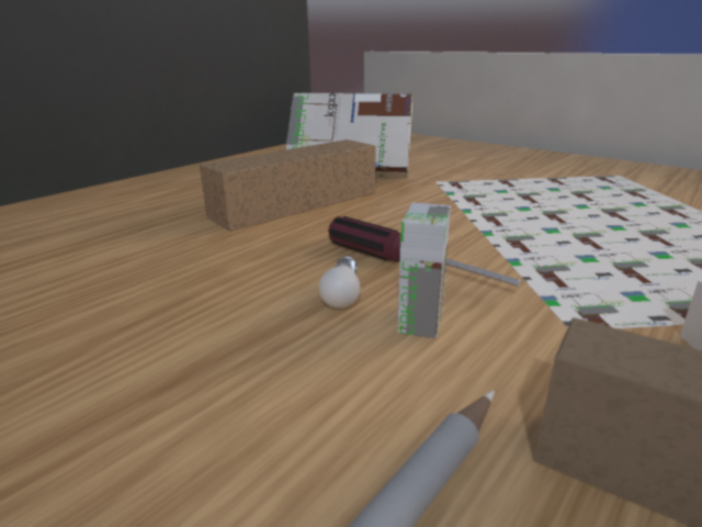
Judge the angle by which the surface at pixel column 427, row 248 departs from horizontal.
90°

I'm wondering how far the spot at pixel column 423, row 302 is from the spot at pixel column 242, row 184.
0.21m

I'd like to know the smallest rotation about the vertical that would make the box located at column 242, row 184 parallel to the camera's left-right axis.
40°

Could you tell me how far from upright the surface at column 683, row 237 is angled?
90°

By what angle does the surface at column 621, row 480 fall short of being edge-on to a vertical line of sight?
0°

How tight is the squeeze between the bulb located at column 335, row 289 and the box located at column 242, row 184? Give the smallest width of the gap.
0.13m

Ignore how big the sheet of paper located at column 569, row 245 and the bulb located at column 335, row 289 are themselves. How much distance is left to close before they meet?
0.11m

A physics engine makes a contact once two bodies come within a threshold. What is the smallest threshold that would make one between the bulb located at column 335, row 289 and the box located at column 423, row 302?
0.03m

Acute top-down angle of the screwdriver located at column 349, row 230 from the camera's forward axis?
50°

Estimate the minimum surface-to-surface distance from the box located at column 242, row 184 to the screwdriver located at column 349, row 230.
0.07m

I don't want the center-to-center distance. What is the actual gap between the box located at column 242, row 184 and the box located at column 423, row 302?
0.18m

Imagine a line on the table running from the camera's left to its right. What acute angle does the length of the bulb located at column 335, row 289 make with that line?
82°

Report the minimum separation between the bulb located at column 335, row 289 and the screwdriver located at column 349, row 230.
0.03m

